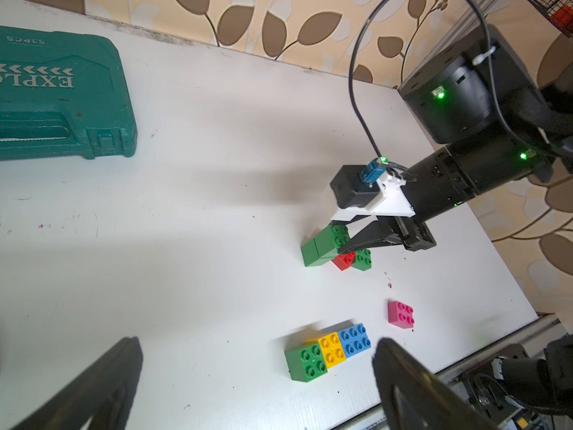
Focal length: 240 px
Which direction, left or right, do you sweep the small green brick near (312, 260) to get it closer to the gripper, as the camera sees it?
left
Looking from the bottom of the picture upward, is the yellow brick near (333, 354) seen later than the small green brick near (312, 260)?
no
